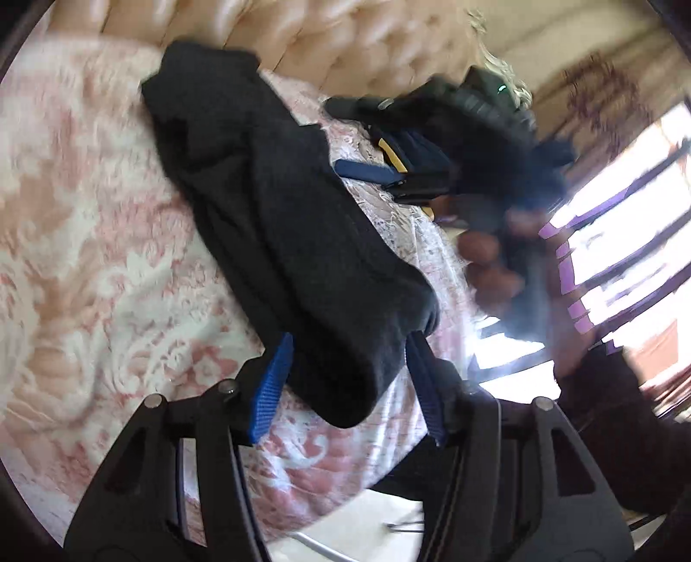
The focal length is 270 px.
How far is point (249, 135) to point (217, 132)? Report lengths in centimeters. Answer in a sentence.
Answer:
The vector from point (249, 135) to point (217, 132) has a length of 2.8 cm.
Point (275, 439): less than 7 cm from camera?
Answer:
No
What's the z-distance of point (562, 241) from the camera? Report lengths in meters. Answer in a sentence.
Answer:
Seen from the camera, point (562, 241) lies at a depth of 0.138 m.
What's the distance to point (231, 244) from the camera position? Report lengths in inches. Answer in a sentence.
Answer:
From where the picture was taken, point (231, 244) is about 6.0 in away.
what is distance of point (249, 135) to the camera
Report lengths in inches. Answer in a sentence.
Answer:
In this image, the depth of point (249, 135) is roughly 7.4 in.
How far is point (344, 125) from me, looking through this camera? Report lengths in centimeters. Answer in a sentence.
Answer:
Looking through the camera, point (344, 125) is about 44.3 cm away.
